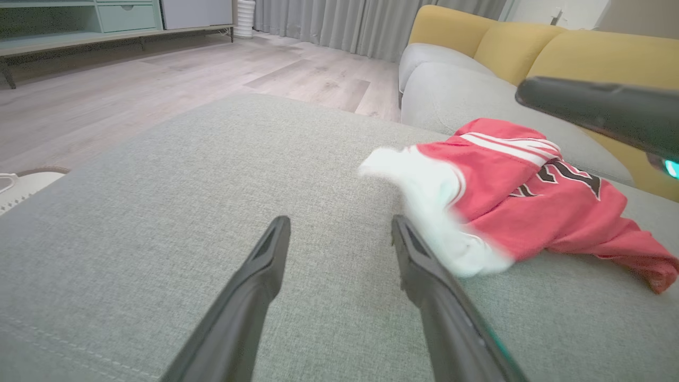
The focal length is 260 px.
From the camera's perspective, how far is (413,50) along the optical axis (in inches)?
80.79

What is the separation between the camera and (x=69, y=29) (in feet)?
4.422

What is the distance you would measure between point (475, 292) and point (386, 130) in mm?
288

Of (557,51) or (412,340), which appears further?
(557,51)

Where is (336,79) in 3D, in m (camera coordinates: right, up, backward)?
(-0.033, 1.030, -2.138)

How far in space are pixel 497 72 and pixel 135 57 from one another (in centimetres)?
247.7

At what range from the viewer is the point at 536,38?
4.563 feet

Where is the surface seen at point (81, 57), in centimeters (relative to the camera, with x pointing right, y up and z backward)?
(-162.2, 91.8, -152.2)

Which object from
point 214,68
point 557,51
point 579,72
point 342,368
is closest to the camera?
point 342,368

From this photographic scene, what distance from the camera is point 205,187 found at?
0.801 feet

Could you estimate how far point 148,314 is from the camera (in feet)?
0.537

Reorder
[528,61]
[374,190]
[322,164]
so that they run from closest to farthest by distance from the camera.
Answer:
[374,190], [322,164], [528,61]

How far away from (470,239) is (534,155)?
0.131 metres

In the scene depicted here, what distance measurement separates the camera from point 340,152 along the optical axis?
326mm

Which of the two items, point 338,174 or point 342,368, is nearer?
point 342,368

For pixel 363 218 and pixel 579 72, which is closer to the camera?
pixel 363 218

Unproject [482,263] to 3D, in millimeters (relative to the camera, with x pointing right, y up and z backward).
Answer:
(116, -49, -208)

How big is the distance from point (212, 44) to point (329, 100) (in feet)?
5.009

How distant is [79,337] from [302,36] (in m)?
4.013

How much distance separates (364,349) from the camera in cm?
16.7

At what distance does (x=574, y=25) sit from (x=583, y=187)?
212.5cm

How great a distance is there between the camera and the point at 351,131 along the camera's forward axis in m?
0.387

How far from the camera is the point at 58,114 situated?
3.229ft
